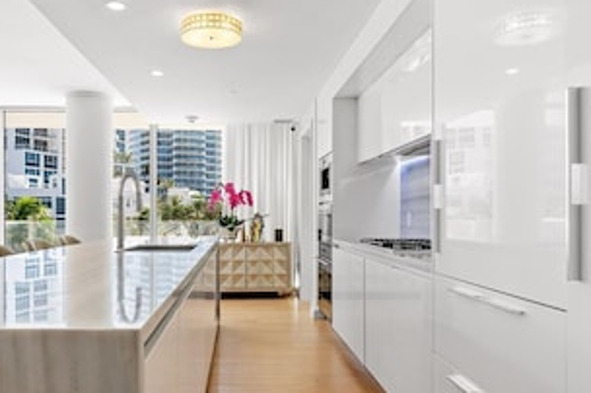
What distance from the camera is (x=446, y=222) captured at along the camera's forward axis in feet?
7.17

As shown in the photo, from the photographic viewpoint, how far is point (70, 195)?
22.3ft

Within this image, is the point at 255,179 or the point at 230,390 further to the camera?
the point at 255,179

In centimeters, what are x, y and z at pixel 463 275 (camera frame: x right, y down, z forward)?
(57, 28, 199)

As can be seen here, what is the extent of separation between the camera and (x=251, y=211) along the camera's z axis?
8.20 m

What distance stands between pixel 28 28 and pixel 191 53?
1.45 m

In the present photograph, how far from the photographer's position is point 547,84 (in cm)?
152

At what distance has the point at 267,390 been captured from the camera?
3185 mm

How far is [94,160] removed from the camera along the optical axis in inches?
271

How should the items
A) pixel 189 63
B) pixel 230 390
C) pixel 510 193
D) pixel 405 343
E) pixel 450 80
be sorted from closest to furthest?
pixel 510 193 → pixel 450 80 → pixel 405 343 → pixel 230 390 → pixel 189 63

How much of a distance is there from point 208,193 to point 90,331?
298 inches

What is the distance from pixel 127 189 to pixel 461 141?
1.65 m

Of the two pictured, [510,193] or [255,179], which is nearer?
[510,193]

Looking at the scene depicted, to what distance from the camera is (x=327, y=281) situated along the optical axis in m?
5.12

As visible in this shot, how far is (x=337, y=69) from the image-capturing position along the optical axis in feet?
15.6

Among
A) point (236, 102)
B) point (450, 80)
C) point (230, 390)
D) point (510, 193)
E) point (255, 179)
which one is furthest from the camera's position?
point (255, 179)

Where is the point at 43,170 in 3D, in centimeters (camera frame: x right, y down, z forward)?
(-367, -38, 784)

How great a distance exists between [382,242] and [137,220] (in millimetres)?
5010

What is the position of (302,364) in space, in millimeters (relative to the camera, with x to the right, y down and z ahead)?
(33, 1159, 3802)

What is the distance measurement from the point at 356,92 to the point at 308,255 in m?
2.70

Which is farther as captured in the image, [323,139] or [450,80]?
[323,139]

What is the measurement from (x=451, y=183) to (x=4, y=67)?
206 inches

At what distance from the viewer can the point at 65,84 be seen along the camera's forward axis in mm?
6452
